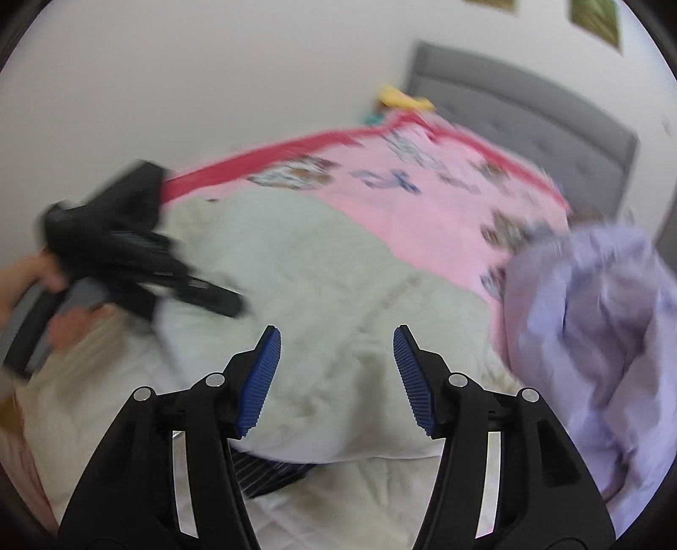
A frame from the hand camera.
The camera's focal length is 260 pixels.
[request] How far away from the viewer does the pink cartoon-print cover at pixel (423, 191) sit? Tell me briefly.
[reply] I'd estimate 62.4 cm.
[request] Quick sanity check: the cream quilted jacket at pixel (322, 271) more than 10 cm out from the camera? Answer yes or no.
[reply] yes
[request] how far apart the pink cartoon-print cover at pixel (423, 191) and the grey padded headboard at pixel (529, 114)
Tell me briefly.
[reply] Estimated: 117.6 cm.
[request] Range to the grey padded headboard at pixel (529, 114)? Tell me briefly.
[reply] Roughly 98.9 cm.
[request] Which one is closer to the lens, the point at (343, 97) or the point at (463, 255), in this image? Tell me briefly.
[reply] The point at (463, 255) is closer.
[request] What distance separates the point at (488, 126) from the camera? Tell me briefly.
[reply] Close to 116.4 cm.
[request] What's the camera depth reading for the point at (543, 262)? Tell me briefly.
[reply] Somewhere near 31.1 cm.
